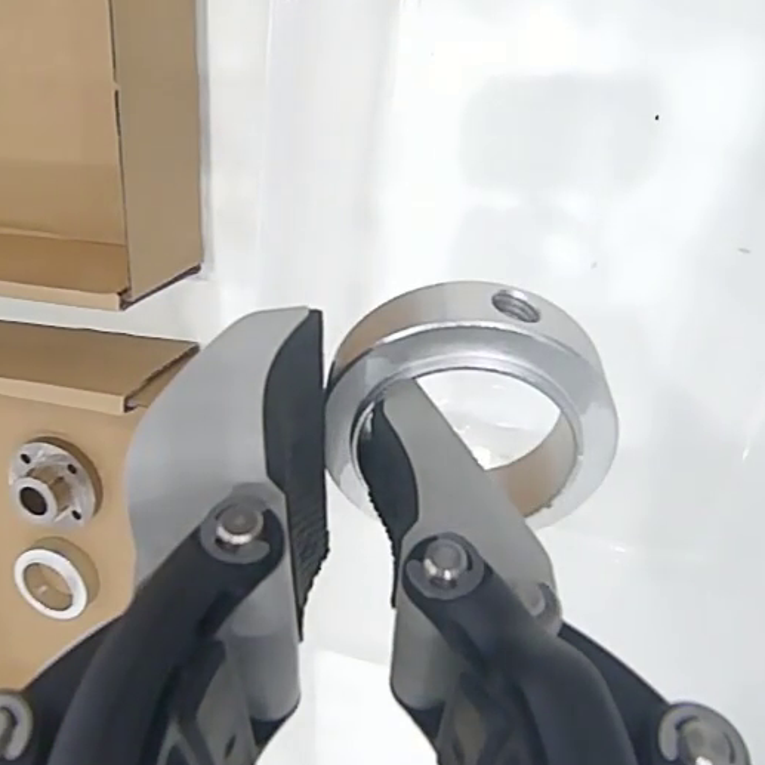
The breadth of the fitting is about 4.6 centimetres.
